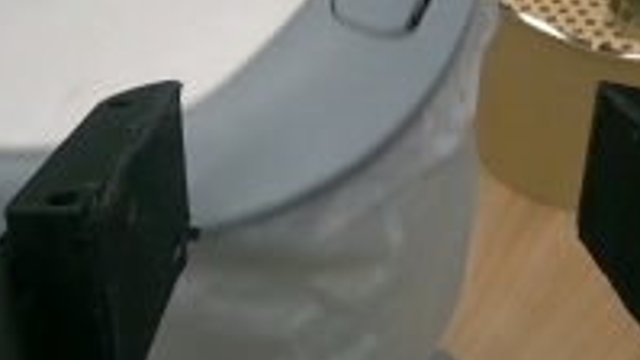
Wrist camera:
Prompt: Could you work out the distance between the surface at 78,24 and the surface at 342,117?
(A) 6.9 cm
(B) 14.7 cm
Response: A

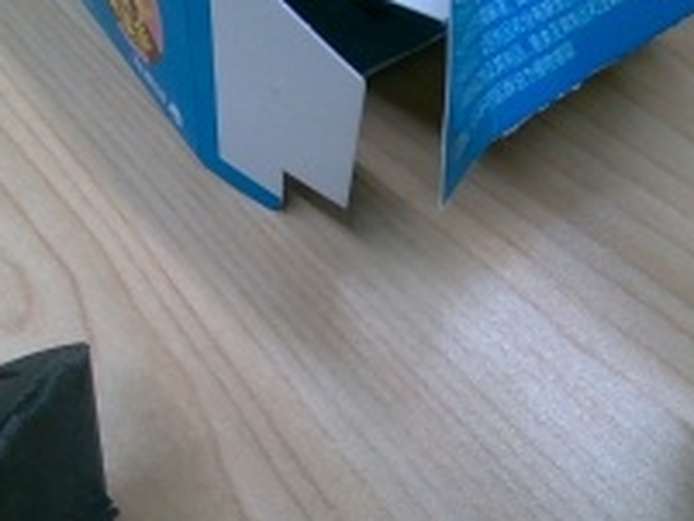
Prompt: Could you work out the distance between the surface at 257,222 and the surface at 340,515?
(A) 20.5 cm
(B) 10.0 cm
(C) 42.0 cm
(D) 4.9 cm
Response: D

